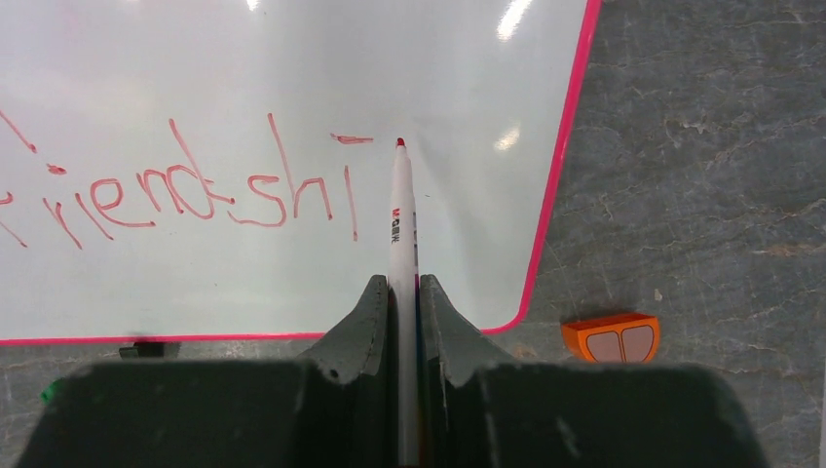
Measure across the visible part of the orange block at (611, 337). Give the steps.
Physical span ≈ 6.8 cm
Edge pixels: (563, 337), (658, 337)
Span in pixels = 658 − 563 = 95 px
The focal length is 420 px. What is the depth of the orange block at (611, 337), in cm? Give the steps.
Distance from the camera = focal length × physical span / span in pixels = 420 × 6.8 / 95 = 30.1 cm
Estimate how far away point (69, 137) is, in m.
0.196
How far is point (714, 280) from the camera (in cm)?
35.1
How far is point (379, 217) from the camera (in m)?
0.222
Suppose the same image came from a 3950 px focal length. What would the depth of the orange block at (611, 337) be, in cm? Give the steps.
Distance from the camera = focal length × physical span / span in pixels = 3950 × 6.8 / 95 = 282.7 cm
